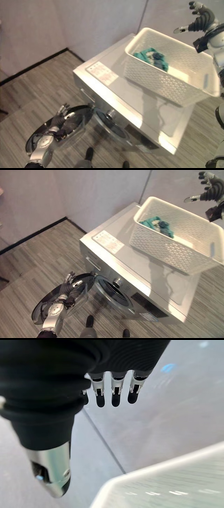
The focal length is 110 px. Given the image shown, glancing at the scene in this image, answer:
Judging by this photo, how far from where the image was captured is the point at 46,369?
0.044 m

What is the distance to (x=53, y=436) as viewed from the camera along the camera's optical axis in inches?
2.49

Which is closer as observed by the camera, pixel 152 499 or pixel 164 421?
pixel 152 499

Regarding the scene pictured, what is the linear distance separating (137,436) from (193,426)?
156mm

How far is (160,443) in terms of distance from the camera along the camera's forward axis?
1.151 feet

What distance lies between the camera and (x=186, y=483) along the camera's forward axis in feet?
0.683

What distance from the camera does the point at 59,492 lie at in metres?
0.104

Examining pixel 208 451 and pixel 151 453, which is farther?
pixel 151 453

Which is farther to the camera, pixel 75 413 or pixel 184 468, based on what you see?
pixel 184 468

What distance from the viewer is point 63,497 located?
0.751m

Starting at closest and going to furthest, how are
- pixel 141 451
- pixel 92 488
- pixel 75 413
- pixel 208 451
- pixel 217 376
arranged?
pixel 75 413, pixel 208 451, pixel 217 376, pixel 141 451, pixel 92 488

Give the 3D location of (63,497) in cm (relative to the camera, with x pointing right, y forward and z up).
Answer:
(-29.2, 75.3, -46.0)

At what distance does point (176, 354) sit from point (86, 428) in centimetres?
39.5

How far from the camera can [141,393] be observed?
1.123 ft

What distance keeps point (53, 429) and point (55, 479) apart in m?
0.051

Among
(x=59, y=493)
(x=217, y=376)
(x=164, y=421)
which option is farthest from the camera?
(x=164, y=421)

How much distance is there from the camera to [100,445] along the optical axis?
0.487 metres

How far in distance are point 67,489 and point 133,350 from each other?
13.0 centimetres

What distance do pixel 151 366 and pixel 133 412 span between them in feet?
0.932

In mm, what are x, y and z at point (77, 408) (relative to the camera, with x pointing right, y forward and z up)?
(-18, 69, 13)

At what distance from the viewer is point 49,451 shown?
0.222 ft

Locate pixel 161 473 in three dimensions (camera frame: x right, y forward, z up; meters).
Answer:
(0.111, 0.227, -0.091)

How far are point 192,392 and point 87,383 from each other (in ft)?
1.040
